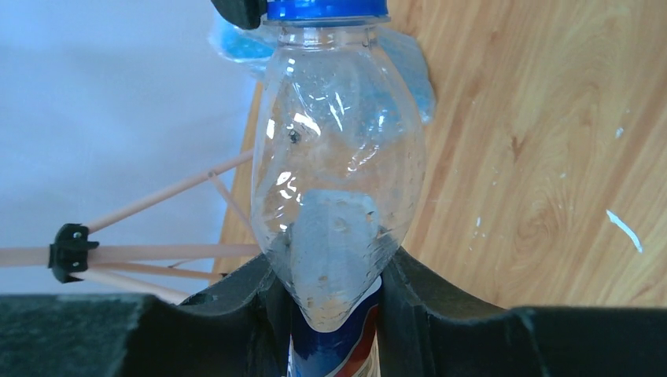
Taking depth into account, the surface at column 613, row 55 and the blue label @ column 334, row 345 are 29.6 cm apart.
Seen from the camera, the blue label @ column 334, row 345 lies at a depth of 9.9 cm.
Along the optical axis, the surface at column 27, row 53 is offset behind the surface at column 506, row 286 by 16.7 cm.
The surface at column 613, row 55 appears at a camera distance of 25.2 cm.
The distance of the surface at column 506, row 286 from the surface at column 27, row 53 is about 65.4 cm.
